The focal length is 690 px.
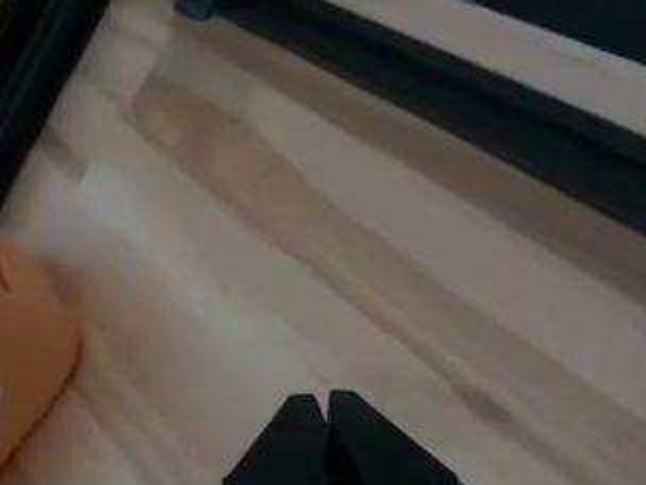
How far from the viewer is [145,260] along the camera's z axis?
0.31 meters

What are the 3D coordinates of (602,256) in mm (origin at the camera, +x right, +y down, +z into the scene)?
(79, 4, 209)

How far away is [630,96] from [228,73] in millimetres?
168

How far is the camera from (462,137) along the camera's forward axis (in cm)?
23.8

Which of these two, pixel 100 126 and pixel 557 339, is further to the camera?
pixel 100 126

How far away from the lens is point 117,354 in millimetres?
305

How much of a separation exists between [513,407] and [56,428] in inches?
8.47

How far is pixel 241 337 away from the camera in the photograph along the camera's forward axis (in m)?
0.27

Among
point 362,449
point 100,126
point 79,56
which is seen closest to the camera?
point 362,449

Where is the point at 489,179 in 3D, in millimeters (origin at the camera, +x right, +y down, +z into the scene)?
(53, -20, 233)

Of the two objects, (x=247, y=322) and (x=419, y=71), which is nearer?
(x=419, y=71)

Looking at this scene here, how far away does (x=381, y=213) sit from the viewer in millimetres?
251

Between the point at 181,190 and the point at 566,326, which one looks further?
the point at 181,190

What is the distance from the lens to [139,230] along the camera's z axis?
317mm

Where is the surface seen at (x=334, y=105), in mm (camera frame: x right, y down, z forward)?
(4, -52, 274)

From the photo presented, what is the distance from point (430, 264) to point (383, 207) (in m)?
0.03

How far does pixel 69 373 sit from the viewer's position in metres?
0.31

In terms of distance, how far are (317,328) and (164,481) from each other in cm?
9.3

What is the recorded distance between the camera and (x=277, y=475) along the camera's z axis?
7.2 centimetres

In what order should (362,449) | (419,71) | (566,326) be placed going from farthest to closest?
(419,71), (566,326), (362,449)

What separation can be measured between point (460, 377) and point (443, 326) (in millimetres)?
17

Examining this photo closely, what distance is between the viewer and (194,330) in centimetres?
28.4

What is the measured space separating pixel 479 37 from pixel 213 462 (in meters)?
0.18
